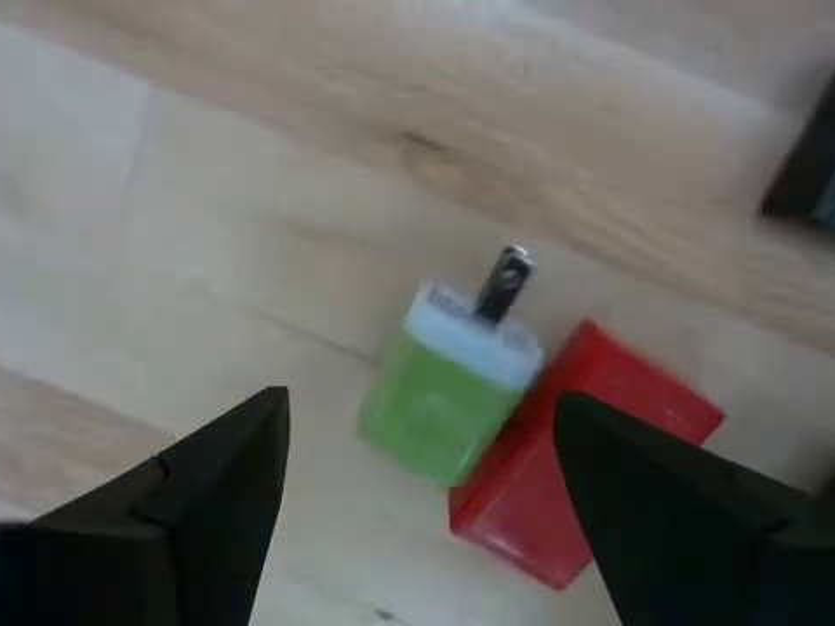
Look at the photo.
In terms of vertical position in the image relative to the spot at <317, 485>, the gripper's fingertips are further up.
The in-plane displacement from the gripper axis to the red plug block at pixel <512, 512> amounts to 2.3 cm to the right and 3.4 cm down.
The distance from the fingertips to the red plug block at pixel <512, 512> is 4.3 cm.
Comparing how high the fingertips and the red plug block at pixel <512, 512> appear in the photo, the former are higher.
